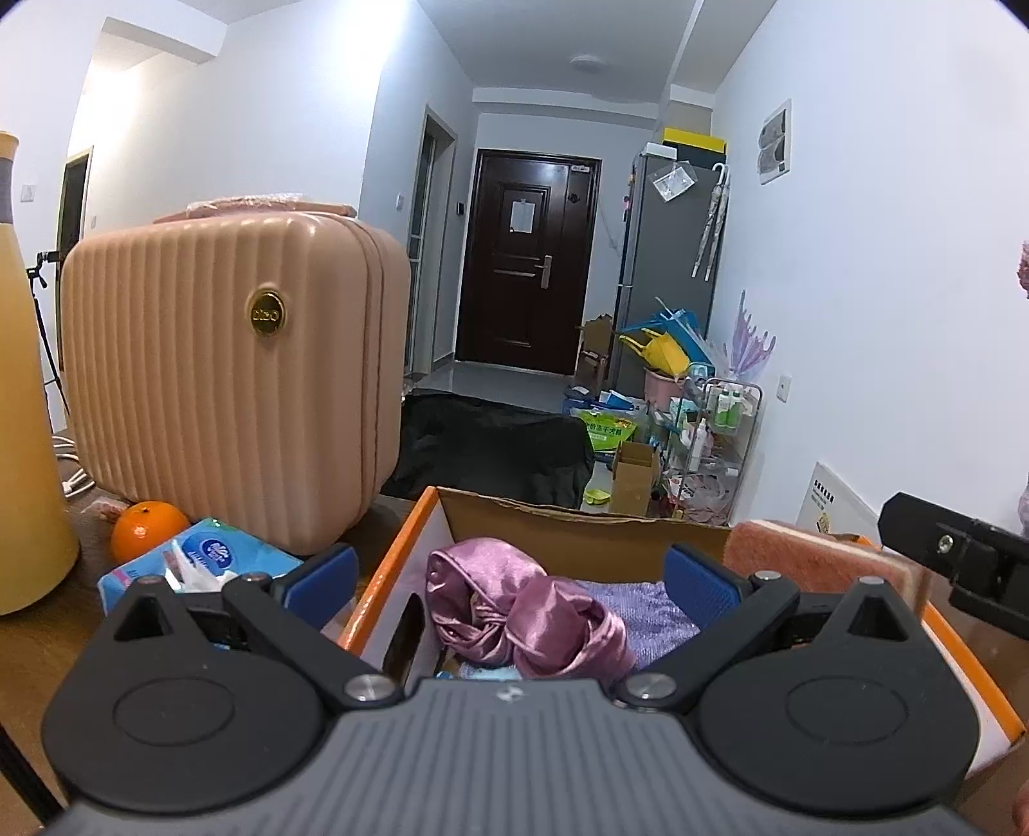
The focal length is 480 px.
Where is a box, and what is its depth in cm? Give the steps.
Pixel: (637, 468)
Opposite edges: (613, 476), (656, 482)
Size in the image = sqrt((656 - 613)**2 + (482 - 476)**2) = 43 px
True size ~ 18.2 cm
Depth = focal length * true size / size in the image = 480 * 18.2 / 43 = 203.2 cm
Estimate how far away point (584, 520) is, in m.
0.308
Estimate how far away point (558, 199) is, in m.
4.129
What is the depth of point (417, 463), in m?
1.146
